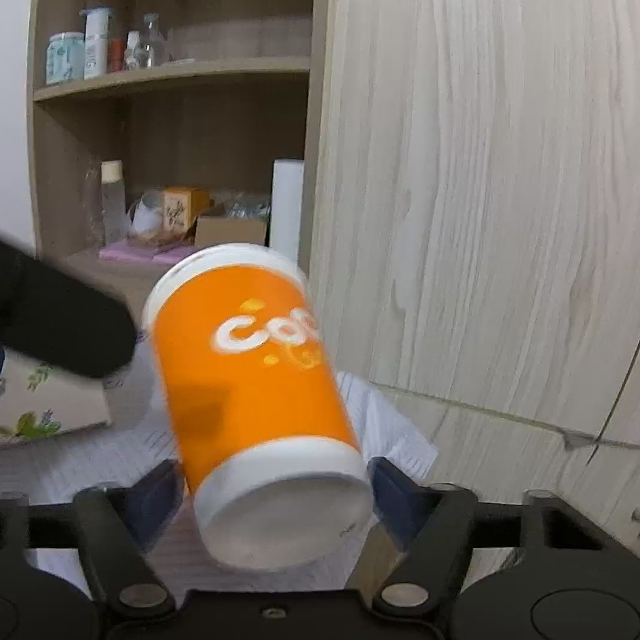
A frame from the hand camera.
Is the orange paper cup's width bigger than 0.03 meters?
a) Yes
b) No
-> a
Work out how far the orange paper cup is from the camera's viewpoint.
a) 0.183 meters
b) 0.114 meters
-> b
